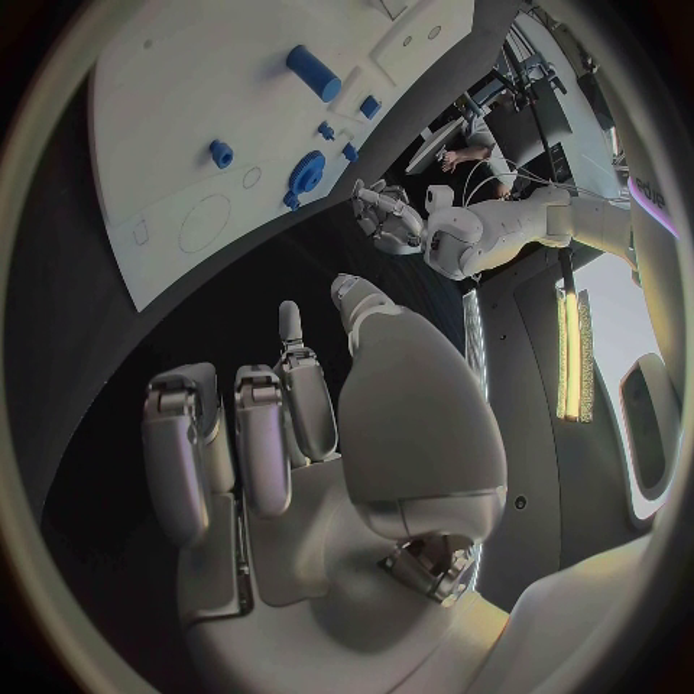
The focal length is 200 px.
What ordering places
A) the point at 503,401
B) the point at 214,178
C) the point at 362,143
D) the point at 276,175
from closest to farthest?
the point at 214,178, the point at 276,175, the point at 362,143, the point at 503,401

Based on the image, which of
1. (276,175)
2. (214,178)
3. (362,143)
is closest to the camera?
(214,178)

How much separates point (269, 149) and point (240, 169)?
0.112 feet

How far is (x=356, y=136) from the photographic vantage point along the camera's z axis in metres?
0.244

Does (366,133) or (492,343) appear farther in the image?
(492,343)

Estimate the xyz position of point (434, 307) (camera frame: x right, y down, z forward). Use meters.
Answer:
(0.894, -0.304, 1.740)

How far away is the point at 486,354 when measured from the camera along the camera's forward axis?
1926 mm

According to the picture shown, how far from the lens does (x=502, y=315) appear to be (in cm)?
195.0

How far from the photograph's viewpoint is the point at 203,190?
0.404 feet

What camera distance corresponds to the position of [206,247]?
18.8 cm

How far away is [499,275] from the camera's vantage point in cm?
228.6

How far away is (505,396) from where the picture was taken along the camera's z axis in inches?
58.01

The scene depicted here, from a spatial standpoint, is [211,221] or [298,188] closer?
[211,221]

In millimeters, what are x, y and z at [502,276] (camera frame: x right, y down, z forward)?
(2373, -826, 2226)

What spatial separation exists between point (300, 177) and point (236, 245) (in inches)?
5.16

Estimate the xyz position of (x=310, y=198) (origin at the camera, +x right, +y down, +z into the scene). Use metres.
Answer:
(-0.060, -0.222, 0.322)

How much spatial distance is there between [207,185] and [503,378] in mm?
2337

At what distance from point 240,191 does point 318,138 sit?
112 millimetres

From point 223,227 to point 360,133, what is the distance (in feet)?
0.801

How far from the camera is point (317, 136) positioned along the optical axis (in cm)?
18.5

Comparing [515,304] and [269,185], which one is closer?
[269,185]

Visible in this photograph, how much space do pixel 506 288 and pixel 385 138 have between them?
2788 mm

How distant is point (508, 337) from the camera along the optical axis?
1.746 metres
